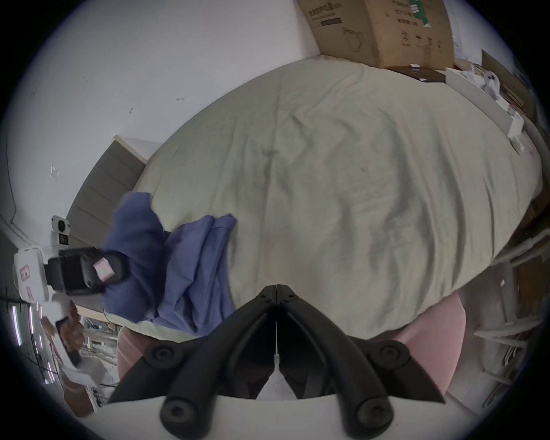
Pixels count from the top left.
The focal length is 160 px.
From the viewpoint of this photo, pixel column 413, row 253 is 13 cm away.
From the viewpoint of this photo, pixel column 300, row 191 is 22 cm away.
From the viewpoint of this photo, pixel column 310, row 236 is 18 cm away.
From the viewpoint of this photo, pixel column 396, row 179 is 17 cm away.
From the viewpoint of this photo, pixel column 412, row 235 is 13 cm away.
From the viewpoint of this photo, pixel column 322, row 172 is 22 cm away.
